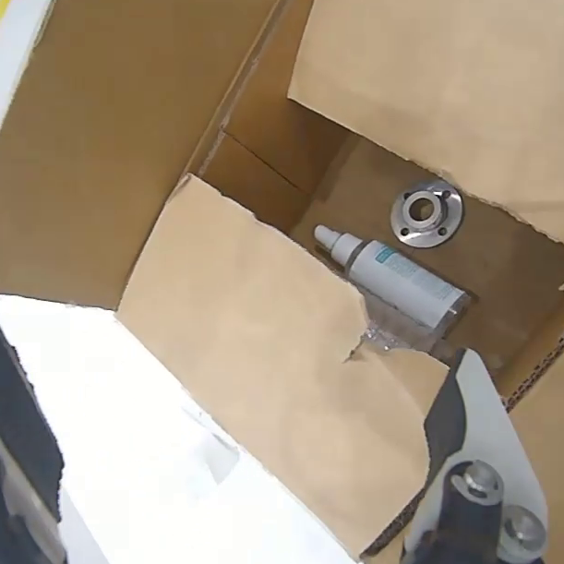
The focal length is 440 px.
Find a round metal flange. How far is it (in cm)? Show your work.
Location: (426, 213)
Edges: (417, 186), (437, 246)
Apparent size = √((437 − 417)² + (246 − 186)²) = 63 px
Actual size ≈ 5.1 cm
Depth = focal length × actual size / apparent size = 440 × 5.1 / 63 = 35.6 cm
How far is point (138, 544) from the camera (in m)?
0.525
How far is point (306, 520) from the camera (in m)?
0.415
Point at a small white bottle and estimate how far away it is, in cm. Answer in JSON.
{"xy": [395, 279], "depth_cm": 34.7}
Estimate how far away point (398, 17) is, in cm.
24.5
